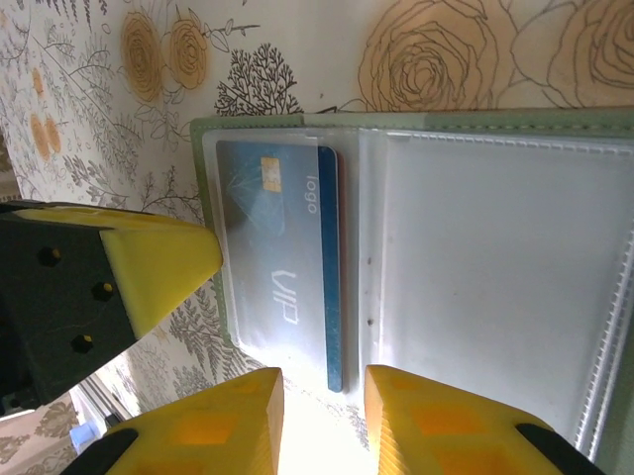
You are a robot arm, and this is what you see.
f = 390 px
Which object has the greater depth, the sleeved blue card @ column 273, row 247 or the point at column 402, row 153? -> The sleeved blue card @ column 273, row 247.
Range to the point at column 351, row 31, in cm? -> 10.3 cm.
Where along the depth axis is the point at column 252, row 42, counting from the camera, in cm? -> 12.9 cm.
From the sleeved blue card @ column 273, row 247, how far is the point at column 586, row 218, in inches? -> 3.7 in.
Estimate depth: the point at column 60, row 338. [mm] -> 115 mm.
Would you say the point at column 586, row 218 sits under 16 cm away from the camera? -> Yep.
